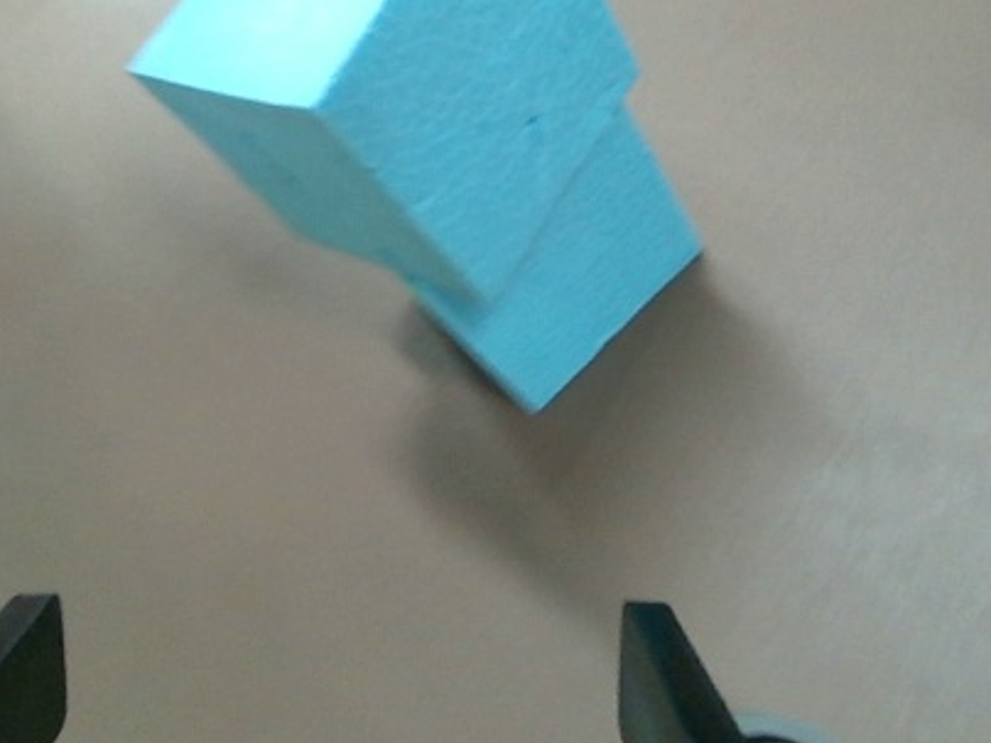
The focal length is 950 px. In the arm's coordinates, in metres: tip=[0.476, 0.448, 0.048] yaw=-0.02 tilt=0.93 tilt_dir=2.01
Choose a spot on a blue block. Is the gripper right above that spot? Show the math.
Blue block: at (398, 52)
Going straight down, the gripper lands at: (492, 695)
Offset right in the image ≈ 0.041 m, ignoring height (the point only appears left of the landing spot because of the viewpoint)
Offset up in the image ≈ 0.074 m
Image right, in the arm's axes = (cos(yaw), sin(yaw)) = (cos(-0.02), sin(-0.02)) = (1.000, -0.020)
Image up, in the arm's axes = (-sin(yaw), cos(yaw)) = (0.020, 1.000)
Move = offset right × image right + offset up × image up = 0.041 × (1.000, -0.020) + 0.074 × (0.020, 1.000) = (0.042, 0.073) m
New position = tip + move = (0.476, 0.448) + (0.042, 0.073) = (0.518, 0.521) m
Length of the move = √(0.042² + 0.073²) = 0.084 m
Lined up (within 0.02 m)? 0.084 ≥ 0.02, so no
